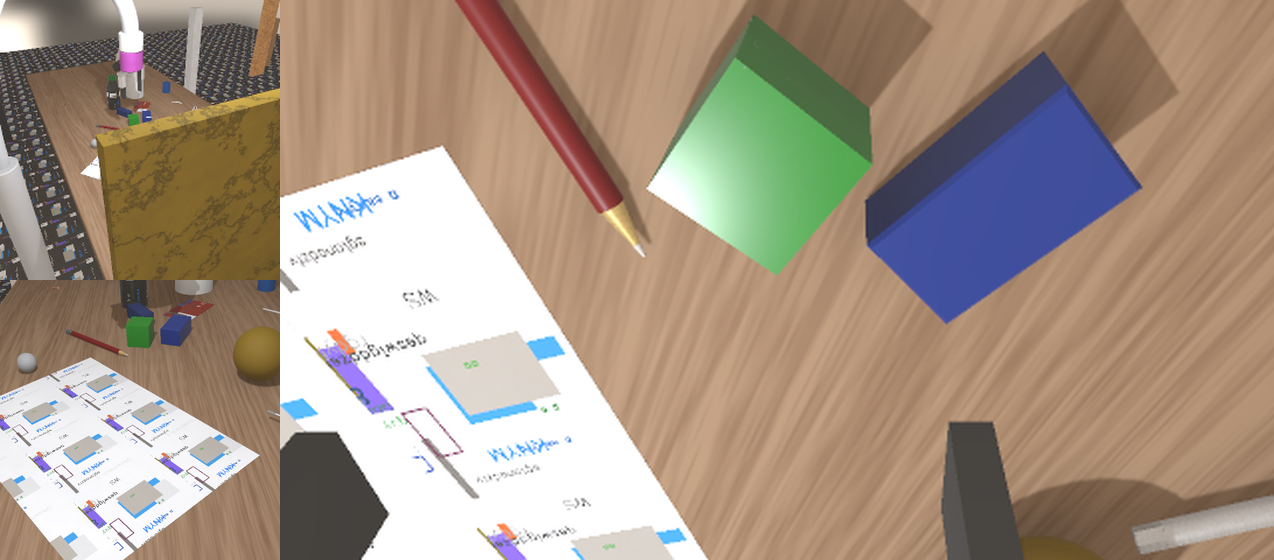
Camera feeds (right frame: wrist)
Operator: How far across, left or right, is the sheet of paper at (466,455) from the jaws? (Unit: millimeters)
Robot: left 107 mm
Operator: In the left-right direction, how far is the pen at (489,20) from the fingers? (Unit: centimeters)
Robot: left 5.5 cm
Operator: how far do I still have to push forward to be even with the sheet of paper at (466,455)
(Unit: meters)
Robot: 0.115 m
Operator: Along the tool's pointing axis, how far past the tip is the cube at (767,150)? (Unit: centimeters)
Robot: 8.2 cm
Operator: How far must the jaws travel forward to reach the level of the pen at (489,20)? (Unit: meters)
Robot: 0.110 m
